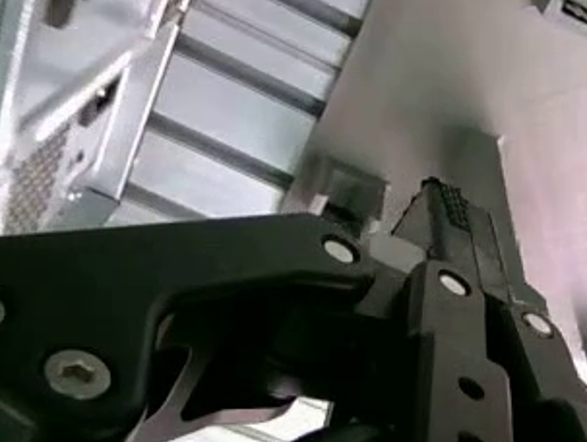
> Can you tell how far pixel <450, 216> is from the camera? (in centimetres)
15.5 cm
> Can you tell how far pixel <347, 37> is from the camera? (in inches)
13.2 in
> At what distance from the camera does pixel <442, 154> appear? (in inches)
13.6 in
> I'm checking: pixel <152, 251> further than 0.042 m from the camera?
yes
